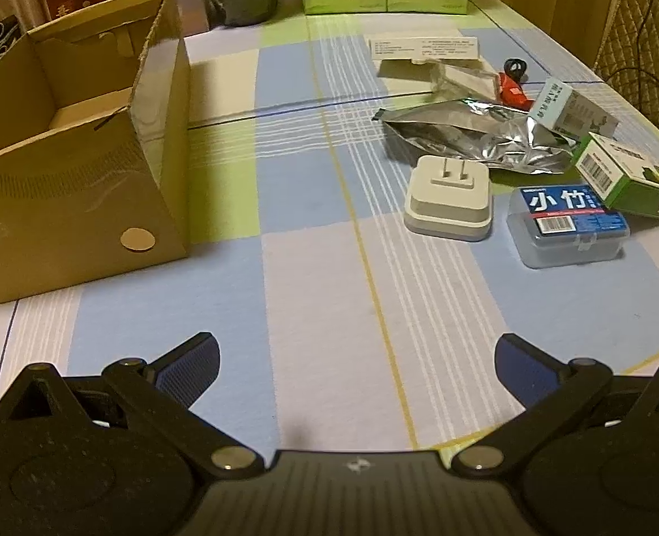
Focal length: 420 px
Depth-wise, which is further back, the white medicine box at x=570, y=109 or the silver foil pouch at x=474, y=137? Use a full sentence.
Of the pair the white medicine box at x=570, y=109 and the silver foil pouch at x=474, y=137, the one farther out is the silver foil pouch.
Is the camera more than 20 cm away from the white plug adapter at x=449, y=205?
yes
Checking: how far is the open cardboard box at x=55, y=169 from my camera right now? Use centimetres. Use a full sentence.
In this image, the depth of the open cardboard box at x=55, y=169 is roughly 21.6 cm.
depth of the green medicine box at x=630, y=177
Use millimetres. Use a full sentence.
The green medicine box at x=630, y=177 has a depth from the camera of 235 mm.
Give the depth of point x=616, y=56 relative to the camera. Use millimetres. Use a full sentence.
The camera is separated from point x=616, y=56 by 762 mm.
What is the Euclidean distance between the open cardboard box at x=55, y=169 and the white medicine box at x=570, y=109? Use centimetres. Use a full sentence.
The straight-line distance between the open cardboard box at x=55, y=169 and the white medicine box at x=570, y=109 is 37.1 cm.
